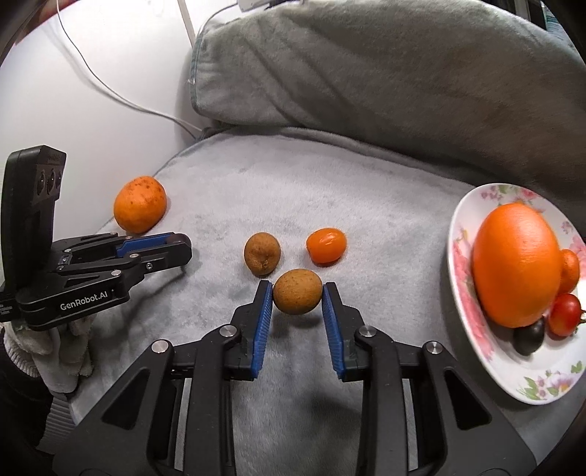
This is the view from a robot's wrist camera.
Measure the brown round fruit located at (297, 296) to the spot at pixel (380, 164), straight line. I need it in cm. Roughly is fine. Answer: Around 18 cm
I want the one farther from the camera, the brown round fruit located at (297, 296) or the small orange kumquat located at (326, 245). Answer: The small orange kumquat
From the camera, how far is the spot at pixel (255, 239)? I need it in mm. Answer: Around 156 mm
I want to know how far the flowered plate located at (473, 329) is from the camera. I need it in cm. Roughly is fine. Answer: Around 8 cm
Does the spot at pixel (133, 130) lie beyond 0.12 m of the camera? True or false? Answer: True
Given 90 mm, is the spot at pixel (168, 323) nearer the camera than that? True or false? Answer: False
